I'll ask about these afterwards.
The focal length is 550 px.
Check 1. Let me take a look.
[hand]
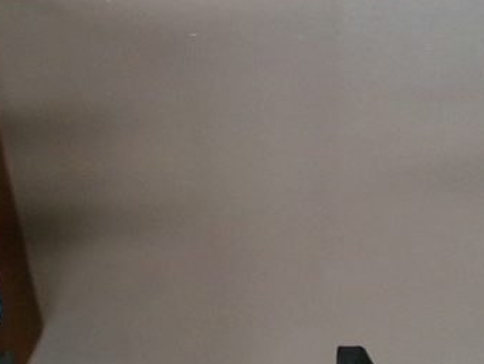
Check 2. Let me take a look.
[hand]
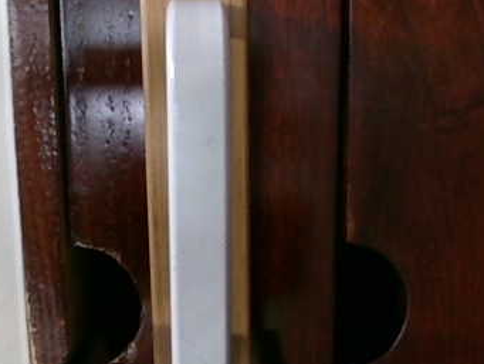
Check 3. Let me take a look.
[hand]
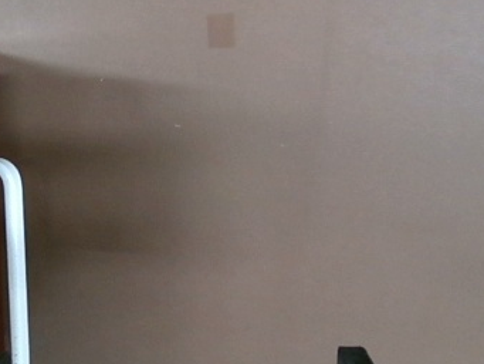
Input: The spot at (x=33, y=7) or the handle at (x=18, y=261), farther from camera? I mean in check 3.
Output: the spot at (x=33, y=7)
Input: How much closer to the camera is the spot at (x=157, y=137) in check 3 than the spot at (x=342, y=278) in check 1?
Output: 0.076 meters
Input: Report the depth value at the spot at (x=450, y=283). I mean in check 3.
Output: 0.523 meters
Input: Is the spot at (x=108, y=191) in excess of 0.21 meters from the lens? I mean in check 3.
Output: yes
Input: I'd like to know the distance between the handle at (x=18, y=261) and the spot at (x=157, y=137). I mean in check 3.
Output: 0.165 meters
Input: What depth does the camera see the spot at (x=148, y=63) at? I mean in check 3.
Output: 0.491 meters
